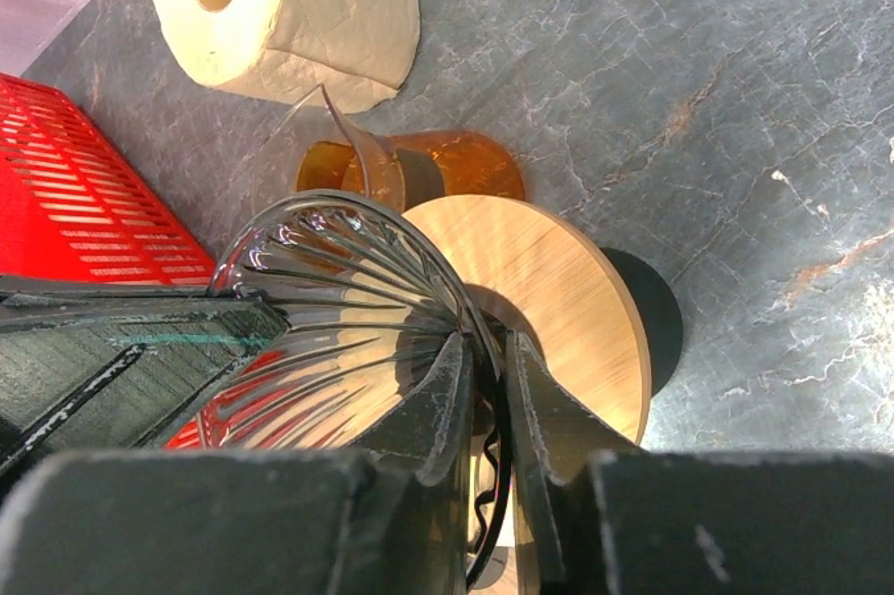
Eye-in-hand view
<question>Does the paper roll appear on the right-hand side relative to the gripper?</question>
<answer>no</answer>
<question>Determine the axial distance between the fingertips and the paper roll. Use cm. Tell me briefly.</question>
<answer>To be level with the paper roll, the gripper must still advance 19.3cm.</answer>
